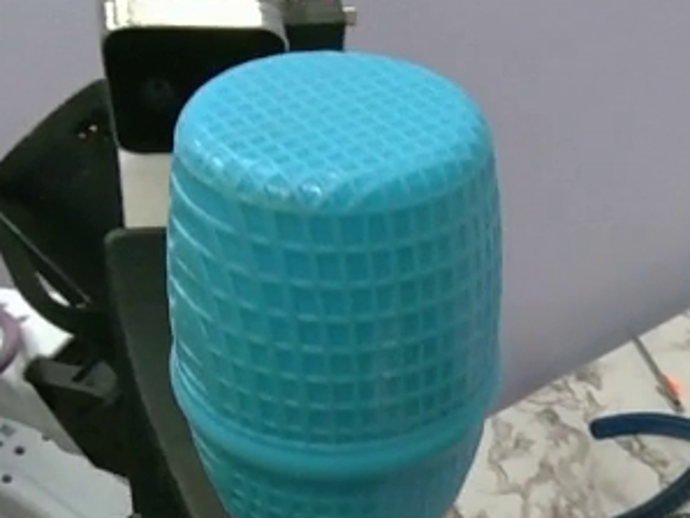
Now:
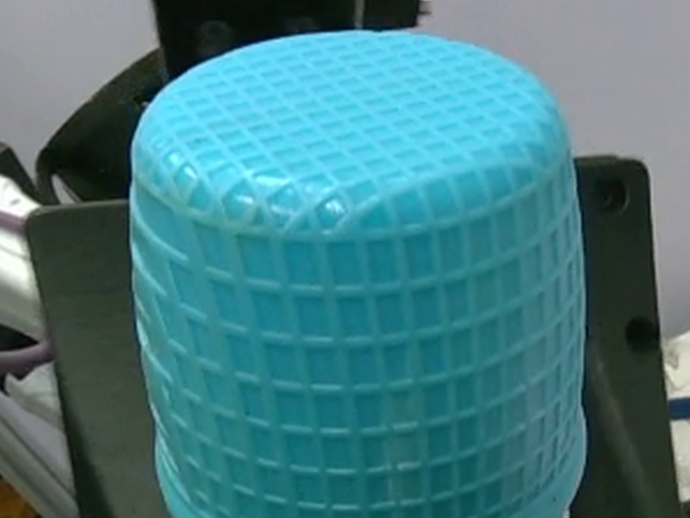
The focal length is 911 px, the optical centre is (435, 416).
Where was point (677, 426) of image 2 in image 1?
[603, 445]
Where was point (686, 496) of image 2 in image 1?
[617, 510]
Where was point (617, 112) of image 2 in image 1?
[526, 146]
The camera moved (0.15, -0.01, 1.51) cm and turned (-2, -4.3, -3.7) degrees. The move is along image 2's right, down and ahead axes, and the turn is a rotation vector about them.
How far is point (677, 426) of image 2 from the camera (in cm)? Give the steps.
Same point in image 1: (603, 445)
Lens distortion: small
Without the rotation = (603, 445) rotated by (2, 4.3, 3.7) degrees = (673, 427)
Disparity in x = 673 - 677 = -4 px, too small to triangulate
Depth by eye ≈ 71.7 cm
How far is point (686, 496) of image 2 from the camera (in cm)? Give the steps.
Same point in image 1: (617, 510)
Lens distortion: small
Without the rotation = (617, 510) rotated by (2, 4.3, 3.7) degrees = (683, 493)
Disparity in x = 683 - 686 = -3 px, too small to triangulate
Depth by eye ≈ 66.0 cm
